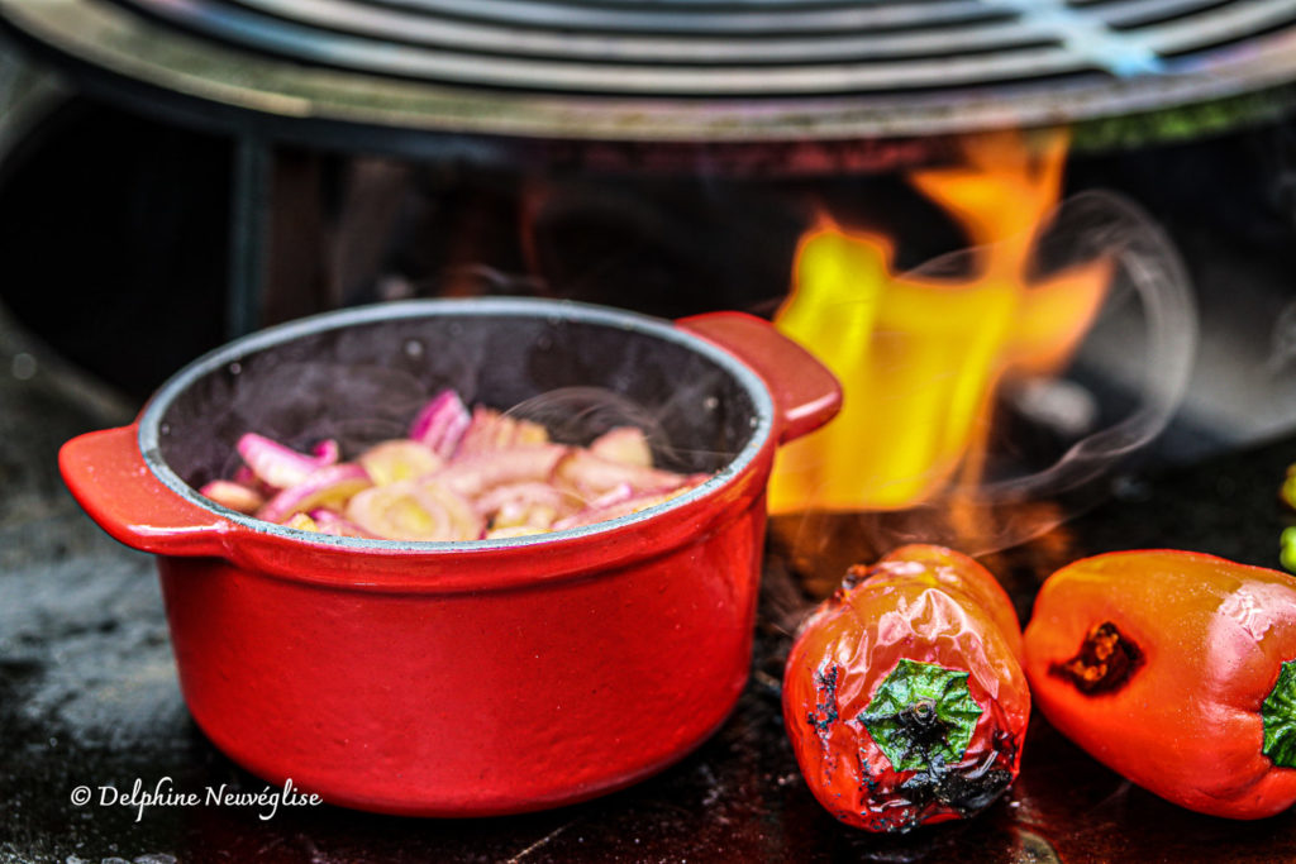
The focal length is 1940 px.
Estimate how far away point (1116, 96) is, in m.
0.546
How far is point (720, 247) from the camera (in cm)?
58.6
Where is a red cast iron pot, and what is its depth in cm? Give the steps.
Position in the image: (475, 610)
Endpoints: (163, 585), (760, 533)
Size in pixels = sqrt((760 - 163)^2 + (585 - 533)^2) = 599 px
Real size: about 12.3 cm
Depth = focal length * real size / size in pixels = 1940 * 12.3 / 599 = 39.8 cm
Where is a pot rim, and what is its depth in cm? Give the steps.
Position in the image: (453, 308)
Endpoints: (143, 421), (770, 400)
Size in pixels = sqrt((770 - 143)^2 + (421 - 400)^2) = 627 px
Real size: about 14.3 cm
Depth = focal length * real size / size in pixels = 1940 * 14.3 / 627 = 44.2 cm
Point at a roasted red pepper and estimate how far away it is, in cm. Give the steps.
Position in the image: (908, 693)
Endpoints: (878, 830), (938, 548)
Size in pixels = sqrt((938 - 878)^2 + (830 - 548)^2) = 288 px
Real size: about 5.9 cm
Depth = focal length * real size / size in pixels = 1940 * 5.9 / 288 = 39.7 cm
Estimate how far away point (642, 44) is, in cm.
61.6
